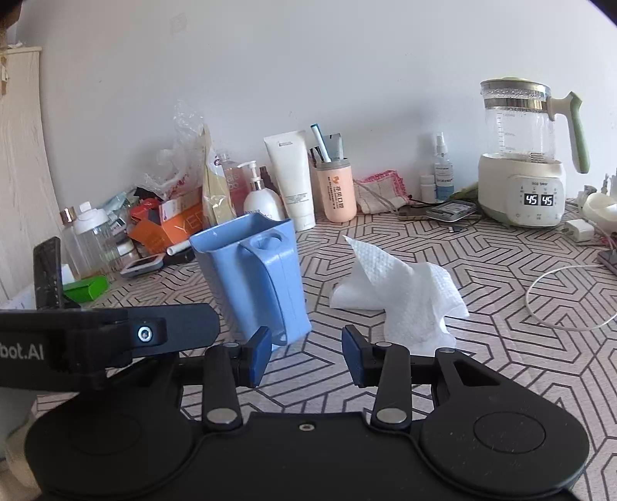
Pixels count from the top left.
The point at x=166, y=62 is more remote from the camera than the point at x=406, y=369 by 0.453 metres.
The point at x=336, y=192 is more remote from the camera than the point at x=347, y=333 by 0.359 metres.
The point at x=305, y=209 is more remote from the camera than the point at x=388, y=376 by 0.437 metres.
The z-distance from the camera to the point at x=433, y=326 is 0.209 metres.
From the point at x=406, y=369 to the point at x=347, y=333 it is 0.051 metres.
